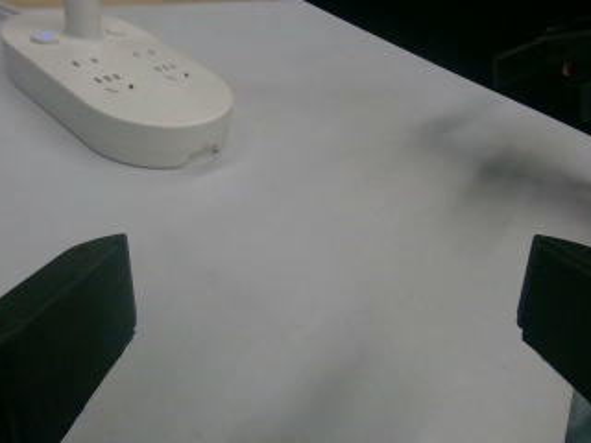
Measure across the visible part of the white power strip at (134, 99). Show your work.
Physical size ≈ 16.9 cm
Endpoints: (8, 20), (215, 150)
Size in the image = sqrt((215 - 8)^2 + (150 - 20)^2) = 244 px
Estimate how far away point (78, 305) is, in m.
0.068
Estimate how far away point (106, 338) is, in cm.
7.6
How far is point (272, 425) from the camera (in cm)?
15.0
